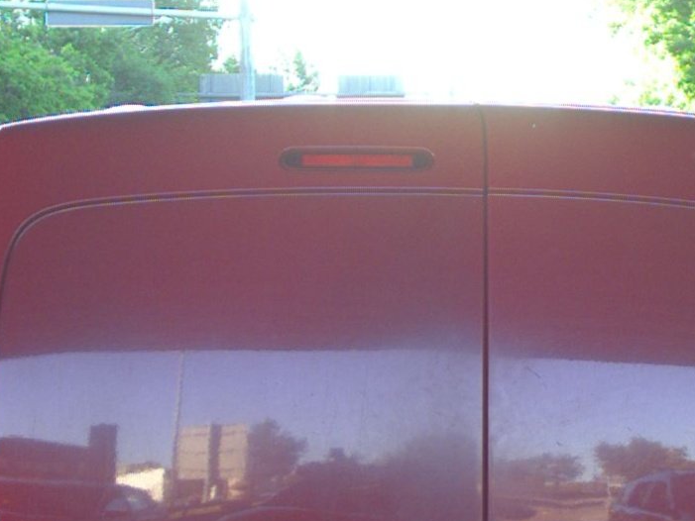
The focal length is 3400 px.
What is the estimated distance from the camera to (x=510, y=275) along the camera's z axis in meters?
5.09

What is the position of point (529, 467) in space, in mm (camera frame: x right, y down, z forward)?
(274, 309, 5105)

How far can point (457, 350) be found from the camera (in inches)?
201

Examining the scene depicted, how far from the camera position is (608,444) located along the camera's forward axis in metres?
5.08

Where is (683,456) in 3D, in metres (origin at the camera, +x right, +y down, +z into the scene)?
(0.51, 0.29, 5.08)

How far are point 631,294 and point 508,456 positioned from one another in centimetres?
31

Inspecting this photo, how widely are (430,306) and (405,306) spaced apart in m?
0.04

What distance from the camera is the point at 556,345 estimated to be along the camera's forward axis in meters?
5.08

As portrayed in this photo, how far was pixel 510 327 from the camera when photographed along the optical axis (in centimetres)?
509

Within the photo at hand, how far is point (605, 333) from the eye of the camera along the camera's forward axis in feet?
16.8

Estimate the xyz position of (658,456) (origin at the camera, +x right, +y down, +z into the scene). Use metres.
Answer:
(0.47, 0.29, 5.08)

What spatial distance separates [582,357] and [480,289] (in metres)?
0.19

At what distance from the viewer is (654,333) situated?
513 cm

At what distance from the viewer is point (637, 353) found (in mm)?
5128

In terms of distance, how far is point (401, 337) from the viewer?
5075 mm
